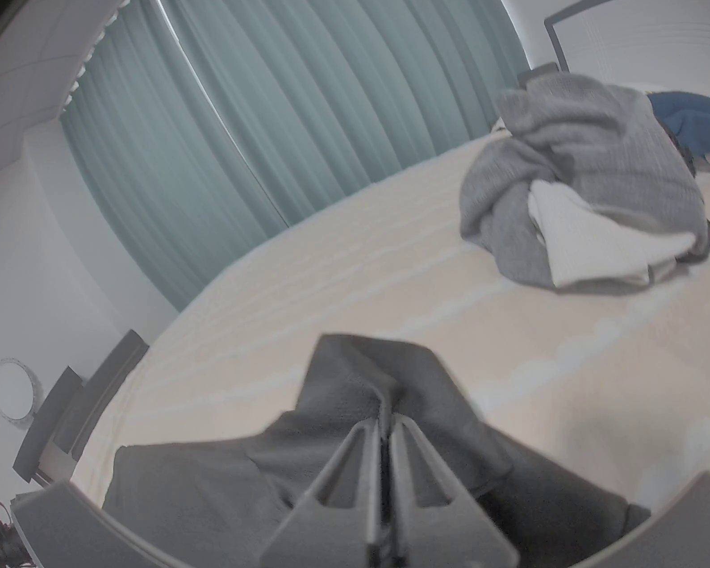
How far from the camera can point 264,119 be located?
3.674 ft

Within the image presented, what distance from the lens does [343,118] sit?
109.6 cm

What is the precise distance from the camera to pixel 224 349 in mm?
325

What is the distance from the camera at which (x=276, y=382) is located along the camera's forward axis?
200 millimetres

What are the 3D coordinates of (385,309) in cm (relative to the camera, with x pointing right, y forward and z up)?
(2.7, 20.5, -2.3)

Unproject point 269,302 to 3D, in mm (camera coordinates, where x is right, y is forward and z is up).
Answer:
(-145, 381, -30)

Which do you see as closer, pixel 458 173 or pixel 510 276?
pixel 510 276

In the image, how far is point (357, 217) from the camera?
53.7 cm

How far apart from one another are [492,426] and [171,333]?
0.984 metres

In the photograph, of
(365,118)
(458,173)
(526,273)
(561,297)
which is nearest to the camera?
(561,297)

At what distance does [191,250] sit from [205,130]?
2.953 ft

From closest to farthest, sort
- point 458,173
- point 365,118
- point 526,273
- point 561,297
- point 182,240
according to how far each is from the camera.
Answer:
point 561,297 < point 526,273 < point 458,173 < point 365,118 < point 182,240

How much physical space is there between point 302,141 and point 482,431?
4.702ft

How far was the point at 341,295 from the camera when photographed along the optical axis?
0.879 ft

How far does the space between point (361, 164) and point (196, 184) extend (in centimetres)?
111.8

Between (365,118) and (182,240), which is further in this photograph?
(182,240)

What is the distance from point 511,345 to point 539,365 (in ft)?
0.067

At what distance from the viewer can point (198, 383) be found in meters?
0.283

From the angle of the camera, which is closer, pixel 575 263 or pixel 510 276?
pixel 575 263

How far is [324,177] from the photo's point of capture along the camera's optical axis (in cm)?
126.7

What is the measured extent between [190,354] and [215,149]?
1380 millimetres

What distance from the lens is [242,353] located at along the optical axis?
0.284 meters

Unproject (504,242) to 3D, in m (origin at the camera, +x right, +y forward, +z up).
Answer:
(0.115, 0.156, 0.034)
